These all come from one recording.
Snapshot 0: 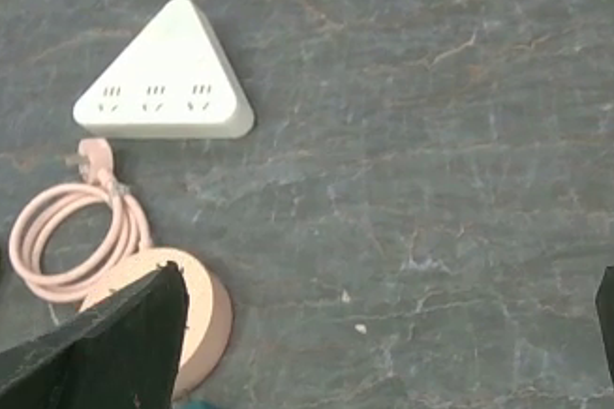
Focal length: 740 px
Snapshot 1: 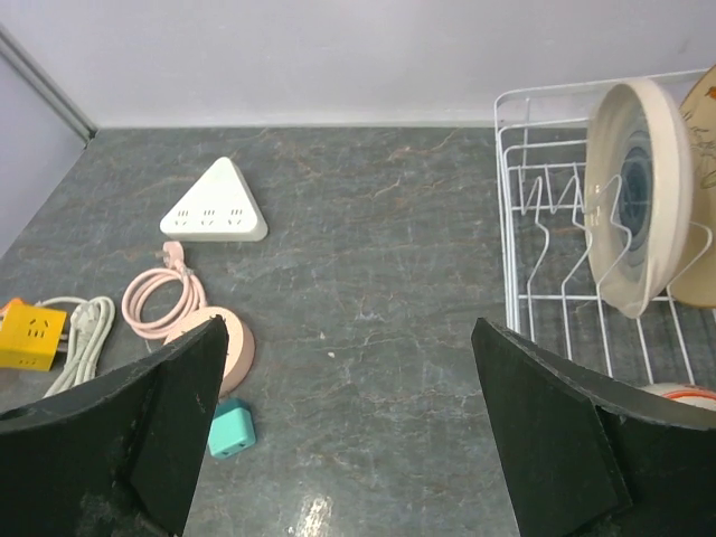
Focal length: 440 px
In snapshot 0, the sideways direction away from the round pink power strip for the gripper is right.
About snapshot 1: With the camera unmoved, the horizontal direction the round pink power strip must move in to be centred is right.
